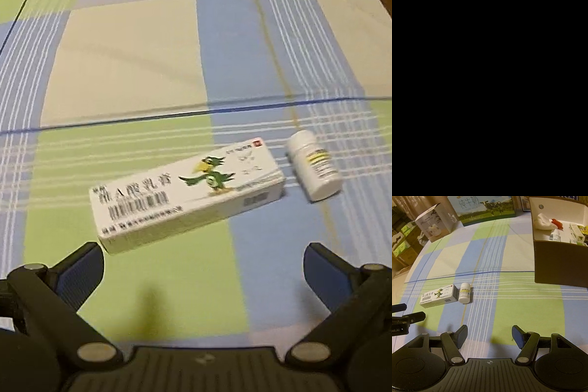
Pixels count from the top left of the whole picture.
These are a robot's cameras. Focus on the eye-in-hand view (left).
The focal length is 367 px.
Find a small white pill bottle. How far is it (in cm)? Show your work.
Location: (313, 165)
Opposite edges: (296, 131), (329, 197)
Span in the image = √((329 − 296)² + (197 − 131)²) = 74 px
Real span ≈ 5.3 cm
Distance = focal length × real span ÷ span in the image = 367 × 5.3 ÷ 74 = 26.3 cm
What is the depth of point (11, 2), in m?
0.396
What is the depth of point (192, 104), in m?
0.305
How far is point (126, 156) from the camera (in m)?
0.277
